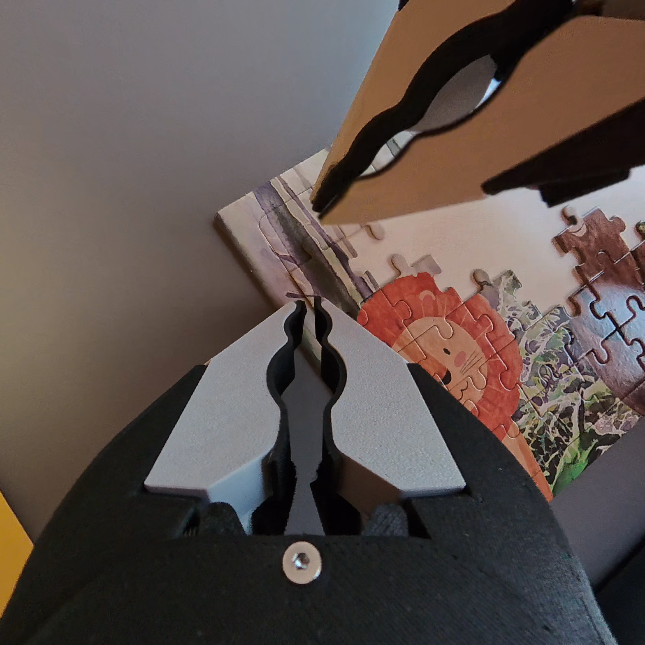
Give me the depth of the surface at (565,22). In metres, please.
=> 0.083 m.
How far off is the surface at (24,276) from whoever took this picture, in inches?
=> 5.6 in.
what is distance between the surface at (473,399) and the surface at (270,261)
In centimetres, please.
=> 12.5 cm.
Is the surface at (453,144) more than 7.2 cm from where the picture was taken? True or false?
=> True.
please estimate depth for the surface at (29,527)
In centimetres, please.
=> 13.3 cm.
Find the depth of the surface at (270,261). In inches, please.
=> 6.4 in.
